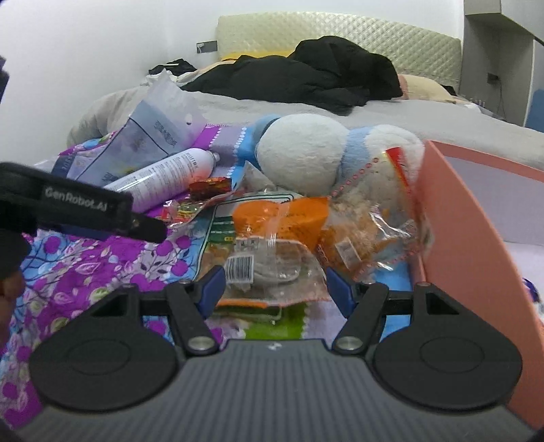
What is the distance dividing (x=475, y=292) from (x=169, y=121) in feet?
1.320

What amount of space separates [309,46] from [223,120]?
1.544ft

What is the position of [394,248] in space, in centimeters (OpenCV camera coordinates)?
(10.8, 3.4, 21.1)

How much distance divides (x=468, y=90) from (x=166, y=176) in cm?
212.5

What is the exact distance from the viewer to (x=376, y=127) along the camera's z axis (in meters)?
0.293

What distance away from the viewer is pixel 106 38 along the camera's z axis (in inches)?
37.54

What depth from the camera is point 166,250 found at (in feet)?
0.857

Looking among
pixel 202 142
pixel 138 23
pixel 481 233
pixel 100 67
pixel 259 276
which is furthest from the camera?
pixel 138 23

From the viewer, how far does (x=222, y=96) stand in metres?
0.586

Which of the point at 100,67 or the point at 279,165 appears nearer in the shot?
the point at 279,165

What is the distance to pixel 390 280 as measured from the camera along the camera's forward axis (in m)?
0.213

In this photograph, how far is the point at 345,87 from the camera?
26.40 inches

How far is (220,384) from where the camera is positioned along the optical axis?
0.043 metres

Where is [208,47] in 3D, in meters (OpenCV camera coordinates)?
(-0.525, -1.263, 1.603)

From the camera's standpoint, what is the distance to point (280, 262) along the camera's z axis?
20.2cm

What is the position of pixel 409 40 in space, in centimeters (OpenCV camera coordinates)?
(92.6, -118.1, 127.4)

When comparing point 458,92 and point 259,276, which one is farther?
point 458,92

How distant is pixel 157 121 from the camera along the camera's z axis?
318mm

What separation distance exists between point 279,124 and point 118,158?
226mm

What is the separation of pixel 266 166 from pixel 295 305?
179 millimetres

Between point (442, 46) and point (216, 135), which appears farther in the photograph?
point (442, 46)

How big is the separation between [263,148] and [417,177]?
0.639 feet

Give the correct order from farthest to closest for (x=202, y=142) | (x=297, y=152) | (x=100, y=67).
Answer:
(x=100, y=67) > (x=202, y=142) > (x=297, y=152)
